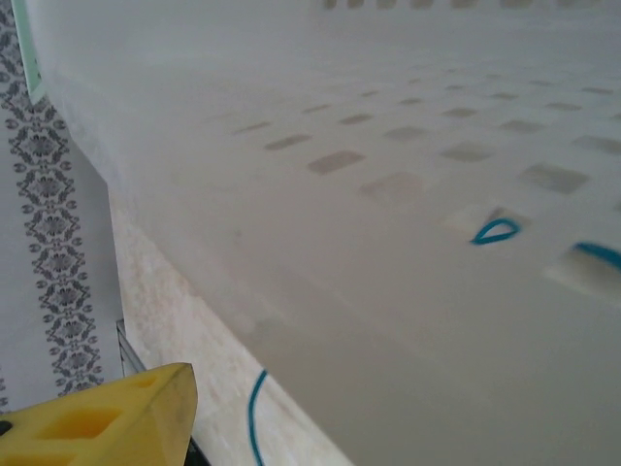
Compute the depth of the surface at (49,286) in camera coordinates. 23.2 inches.
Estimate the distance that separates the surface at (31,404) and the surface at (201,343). 18.4 inches.
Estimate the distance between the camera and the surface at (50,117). 21.4 inches.
